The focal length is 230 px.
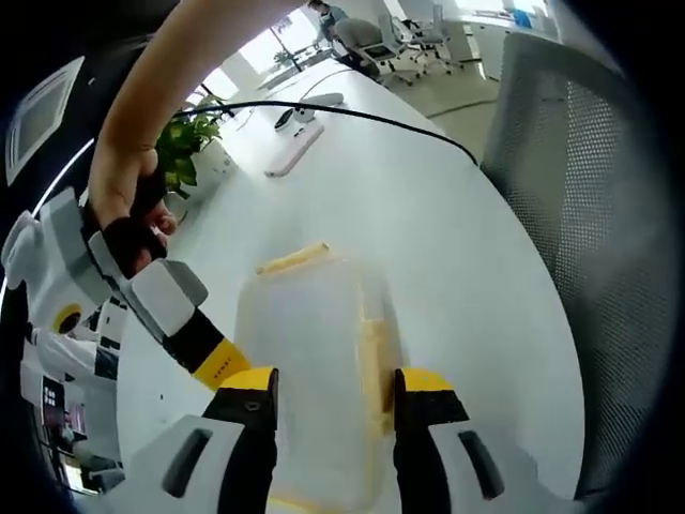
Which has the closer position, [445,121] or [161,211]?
[161,211]

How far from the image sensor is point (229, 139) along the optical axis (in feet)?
2.820

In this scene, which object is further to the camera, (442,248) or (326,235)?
(326,235)

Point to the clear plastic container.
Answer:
[316,364]

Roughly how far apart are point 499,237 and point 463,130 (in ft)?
5.603

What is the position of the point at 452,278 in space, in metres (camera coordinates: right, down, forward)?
(0.096, 0.011, 0.175)

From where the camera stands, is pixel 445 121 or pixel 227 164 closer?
pixel 227 164

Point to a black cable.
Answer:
(365, 116)

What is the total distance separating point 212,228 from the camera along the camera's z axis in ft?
1.430

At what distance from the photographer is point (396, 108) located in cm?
34.0

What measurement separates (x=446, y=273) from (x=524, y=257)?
0.078m

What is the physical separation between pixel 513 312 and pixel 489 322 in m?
0.023

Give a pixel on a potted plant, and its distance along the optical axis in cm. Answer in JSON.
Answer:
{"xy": [187, 139], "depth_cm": 41.6}

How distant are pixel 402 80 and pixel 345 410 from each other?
10.693ft

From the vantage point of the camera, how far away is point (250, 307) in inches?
10.53

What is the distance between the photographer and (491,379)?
0.124m

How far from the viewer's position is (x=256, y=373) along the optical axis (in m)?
0.098

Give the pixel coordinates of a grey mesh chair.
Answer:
(599, 214)

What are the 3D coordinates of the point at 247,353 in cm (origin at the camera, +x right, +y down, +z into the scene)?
(-10.7, 10.4, 23.7)

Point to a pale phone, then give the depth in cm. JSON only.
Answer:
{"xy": [294, 151], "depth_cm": 39.6}

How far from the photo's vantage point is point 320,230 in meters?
0.272

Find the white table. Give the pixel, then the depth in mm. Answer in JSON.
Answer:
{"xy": [460, 246], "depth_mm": 183}

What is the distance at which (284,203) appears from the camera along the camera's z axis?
33.7cm
